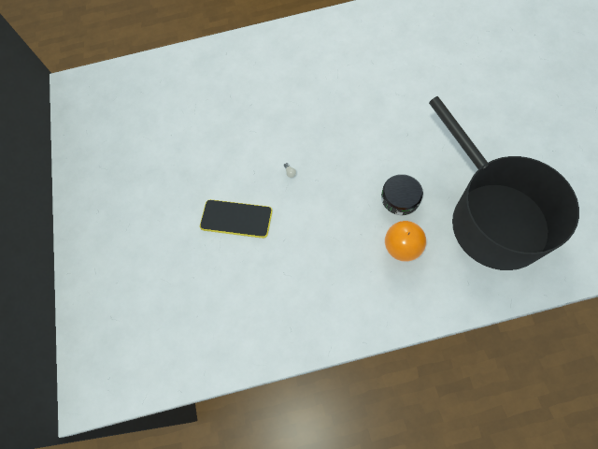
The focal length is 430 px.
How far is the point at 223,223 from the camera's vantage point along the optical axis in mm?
946

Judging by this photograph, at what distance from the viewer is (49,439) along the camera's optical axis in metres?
0.79

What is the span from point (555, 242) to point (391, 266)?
0.31m

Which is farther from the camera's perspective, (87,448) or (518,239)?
(87,448)

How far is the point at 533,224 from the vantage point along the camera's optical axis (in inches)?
35.44

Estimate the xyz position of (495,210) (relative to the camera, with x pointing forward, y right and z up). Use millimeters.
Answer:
(917, 417, 29)

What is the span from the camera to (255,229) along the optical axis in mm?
935

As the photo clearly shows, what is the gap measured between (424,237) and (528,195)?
0.27 metres

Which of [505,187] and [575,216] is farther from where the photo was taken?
[505,187]

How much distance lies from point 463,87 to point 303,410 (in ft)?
4.11

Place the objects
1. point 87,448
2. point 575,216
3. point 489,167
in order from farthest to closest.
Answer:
1. point 87,448
2. point 489,167
3. point 575,216

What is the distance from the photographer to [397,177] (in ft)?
3.05

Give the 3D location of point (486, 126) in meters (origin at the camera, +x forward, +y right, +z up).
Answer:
(1.000, 0.433, 0.226)

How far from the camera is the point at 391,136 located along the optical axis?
39.69 inches

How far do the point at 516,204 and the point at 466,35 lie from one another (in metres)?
0.48

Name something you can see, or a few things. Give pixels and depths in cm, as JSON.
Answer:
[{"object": "pot", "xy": [510, 206], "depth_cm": 91.9}, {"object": "can", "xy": [402, 195], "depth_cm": 91.2}, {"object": "phone", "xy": [236, 218], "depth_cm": 94.8}]

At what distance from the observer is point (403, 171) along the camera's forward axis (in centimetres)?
97.2

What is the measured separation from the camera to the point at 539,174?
85.6 centimetres
